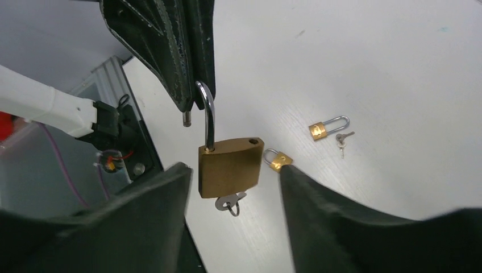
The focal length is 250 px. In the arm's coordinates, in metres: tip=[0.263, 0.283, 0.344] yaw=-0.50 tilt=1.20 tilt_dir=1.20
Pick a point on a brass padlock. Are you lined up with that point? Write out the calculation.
Brass padlock: pixel (229, 157)
Spot straight below the gripper: (235, 165)
Error right in the picture ≈ 0.003 m
Error up in the picture ≈ 0.001 m
Picture right, in the arm's axes = (cos(yaw), sin(yaw)) = (cos(-0.50), sin(-0.50)) = (0.878, -0.479)
Picture up, in the arm's axes = (-sin(yaw), cos(yaw)) = (0.479, 0.878)
Move = error right × picture right + error up × picture up = 0.003 × (0.878, -0.479) + 0.001 × (0.479, 0.878) = (0.003, -0.001) m
Target = tip + move = (0.263, 0.283) + (0.003, -0.001) = (0.266, 0.282) m
Length of the move = √(0.003² + (-0.001)²) = 0.003 m
Lined up (within 0.02 m)? 0.003 < 0.02, so yes
